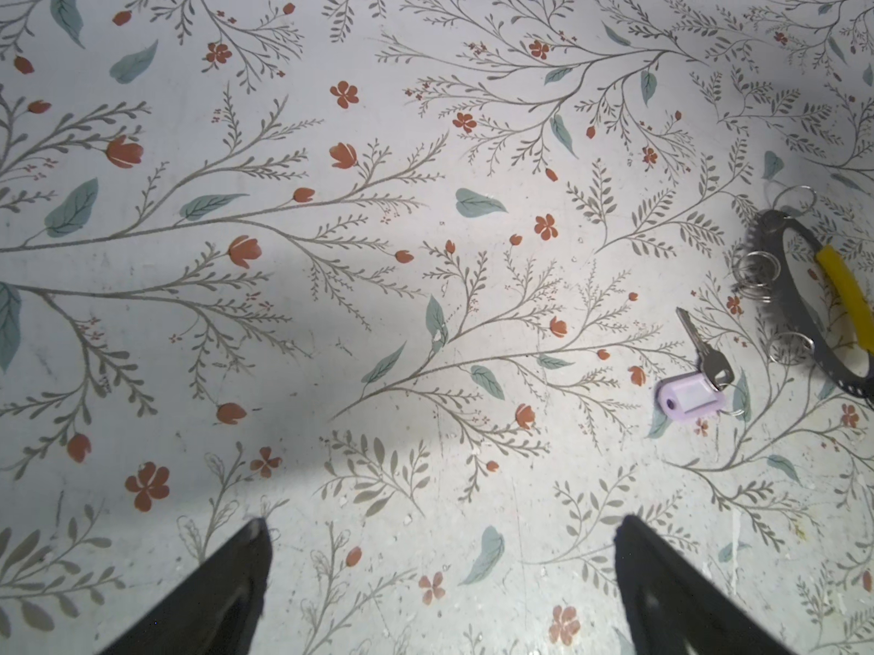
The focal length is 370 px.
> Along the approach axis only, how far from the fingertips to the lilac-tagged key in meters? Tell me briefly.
Along the tool axis, the lilac-tagged key sits beyond the tool tip by 0.117m.
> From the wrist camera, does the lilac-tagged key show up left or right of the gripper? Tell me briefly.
To grasp the lilac-tagged key, the jaws have to slide right.
